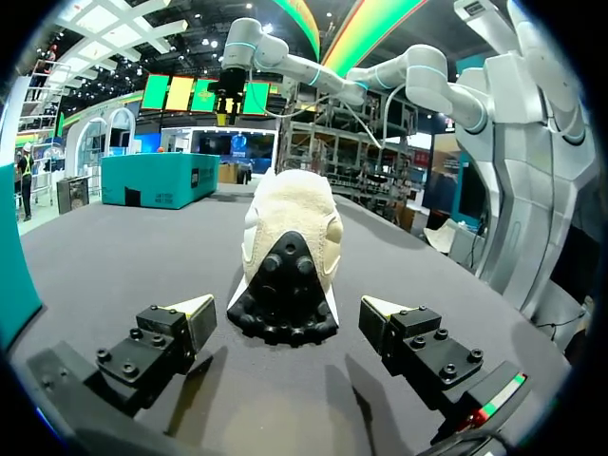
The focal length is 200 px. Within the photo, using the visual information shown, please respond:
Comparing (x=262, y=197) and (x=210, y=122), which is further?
(x=210, y=122)

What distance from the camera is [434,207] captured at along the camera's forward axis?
3848 mm

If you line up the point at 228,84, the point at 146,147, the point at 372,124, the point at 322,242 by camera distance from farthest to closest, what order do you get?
the point at 146,147
the point at 372,124
the point at 228,84
the point at 322,242

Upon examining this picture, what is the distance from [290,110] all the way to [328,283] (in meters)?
2.58

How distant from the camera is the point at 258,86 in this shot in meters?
4.53

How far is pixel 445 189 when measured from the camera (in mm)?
3534

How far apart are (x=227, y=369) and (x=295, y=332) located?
0.05 meters

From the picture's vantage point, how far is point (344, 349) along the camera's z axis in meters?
0.13

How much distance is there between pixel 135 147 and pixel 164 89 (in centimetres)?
198.0

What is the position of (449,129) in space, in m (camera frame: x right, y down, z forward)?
(3.340, -2.144, 3.073)

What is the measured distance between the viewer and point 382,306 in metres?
0.09

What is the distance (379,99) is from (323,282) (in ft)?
9.06

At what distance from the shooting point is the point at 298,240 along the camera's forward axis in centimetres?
11.4

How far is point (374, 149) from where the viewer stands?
2.48 metres

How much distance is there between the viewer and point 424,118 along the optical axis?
3752mm

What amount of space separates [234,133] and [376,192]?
15.170 ft

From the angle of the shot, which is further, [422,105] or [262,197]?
[422,105]

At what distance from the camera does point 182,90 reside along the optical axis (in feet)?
13.77

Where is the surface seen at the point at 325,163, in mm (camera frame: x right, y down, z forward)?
(342, -783, 2383)

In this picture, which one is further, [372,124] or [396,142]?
[396,142]

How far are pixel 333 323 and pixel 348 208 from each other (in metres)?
0.62

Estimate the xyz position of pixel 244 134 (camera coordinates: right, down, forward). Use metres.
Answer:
(-1.587, -2.782, 5.430)

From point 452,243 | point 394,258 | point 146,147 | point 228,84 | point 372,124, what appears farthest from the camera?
point 146,147
